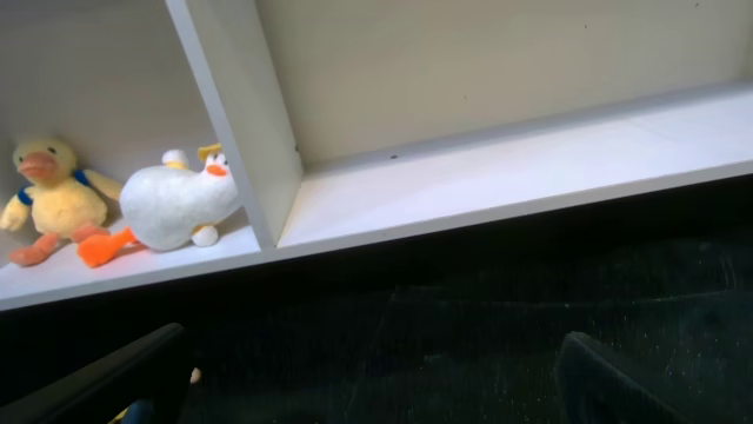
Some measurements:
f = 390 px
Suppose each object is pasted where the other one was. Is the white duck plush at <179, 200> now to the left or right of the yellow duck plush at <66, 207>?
Left
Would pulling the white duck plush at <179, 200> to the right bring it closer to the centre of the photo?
Yes
